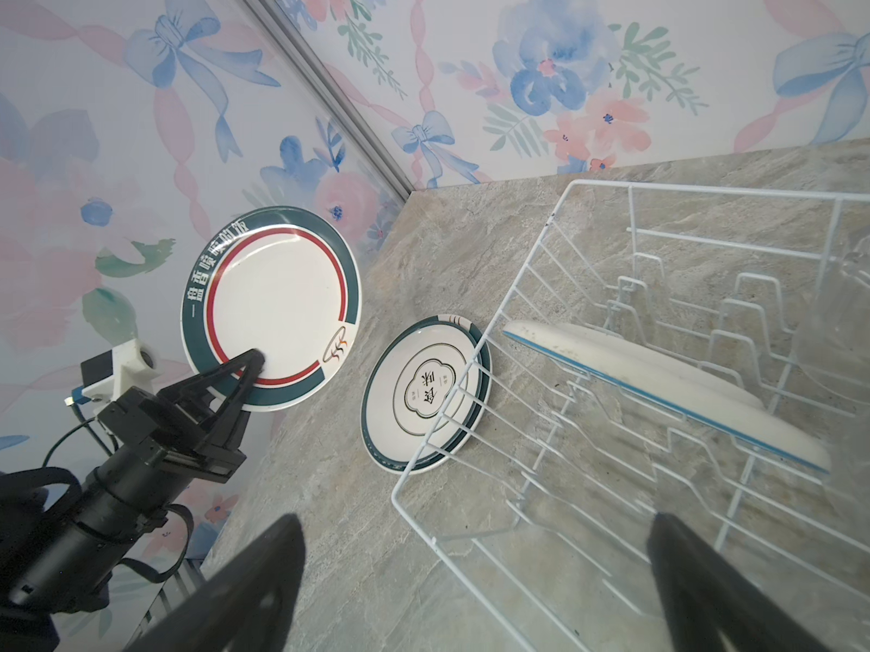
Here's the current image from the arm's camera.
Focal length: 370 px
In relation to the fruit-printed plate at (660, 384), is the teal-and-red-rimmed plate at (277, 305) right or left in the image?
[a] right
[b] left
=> b
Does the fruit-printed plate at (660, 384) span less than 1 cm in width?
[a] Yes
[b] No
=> b
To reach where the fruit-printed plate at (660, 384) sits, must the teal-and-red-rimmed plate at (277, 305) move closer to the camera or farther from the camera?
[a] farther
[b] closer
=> b
